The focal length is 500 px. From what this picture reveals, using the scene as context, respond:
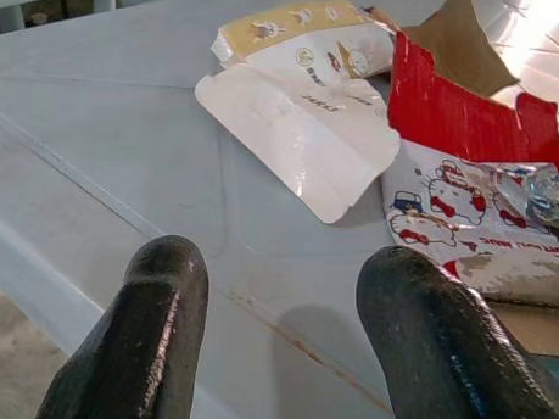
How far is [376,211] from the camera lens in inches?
8.13

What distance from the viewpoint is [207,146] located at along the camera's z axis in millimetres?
211

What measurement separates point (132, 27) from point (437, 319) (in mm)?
259

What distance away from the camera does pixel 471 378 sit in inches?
2.57

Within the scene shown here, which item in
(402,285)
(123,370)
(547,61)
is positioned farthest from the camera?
(547,61)

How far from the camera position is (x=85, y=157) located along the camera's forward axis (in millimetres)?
186

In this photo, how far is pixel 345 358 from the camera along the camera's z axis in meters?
0.146

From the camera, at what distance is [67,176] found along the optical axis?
6.90 inches

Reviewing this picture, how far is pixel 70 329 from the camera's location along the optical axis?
5.88 inches

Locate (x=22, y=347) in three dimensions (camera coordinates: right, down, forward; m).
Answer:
(-0.473, 0.254, 0.872)

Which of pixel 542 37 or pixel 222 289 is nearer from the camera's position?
pixel 222 289

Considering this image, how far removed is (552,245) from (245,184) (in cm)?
12.3

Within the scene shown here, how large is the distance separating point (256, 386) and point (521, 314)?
0.301 ft

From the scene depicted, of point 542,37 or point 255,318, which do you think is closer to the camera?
point 255,318

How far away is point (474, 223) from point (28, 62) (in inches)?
8.27

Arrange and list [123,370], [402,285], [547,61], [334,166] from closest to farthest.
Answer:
1. [123,370]
2. [402,285]
3. [334,166]
4. [547,61]

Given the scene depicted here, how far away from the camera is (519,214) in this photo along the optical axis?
0.215 metres

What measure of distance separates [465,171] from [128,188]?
0.149 meters

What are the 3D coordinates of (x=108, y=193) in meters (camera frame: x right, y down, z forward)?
(-0.062, -0.006, 0.175)

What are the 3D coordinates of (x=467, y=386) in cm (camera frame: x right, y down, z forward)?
(2.4, 2.3, 6.5)

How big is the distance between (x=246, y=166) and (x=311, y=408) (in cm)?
10.7

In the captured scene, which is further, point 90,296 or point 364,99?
point 364,99

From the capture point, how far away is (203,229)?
0.570 feet
